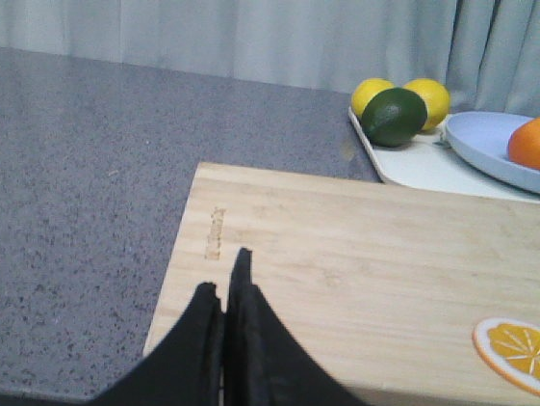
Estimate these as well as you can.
Query: If the photo were rotated 180 degrees, which side would the plate at (476, 134) end up on, left or right? Return JSON.
Result: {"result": "left"}
Query: With pixel x increasing to the right, is the wooden cutting board at (382, 275)'s x-coordinate minus the image centre's x negative or positive? Return JSON.
Result: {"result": "positive"}
Query: To move the plate at (476, 134) to the centre of the picture, should it be slid right or left? Return JSON.
Result: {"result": "left"}
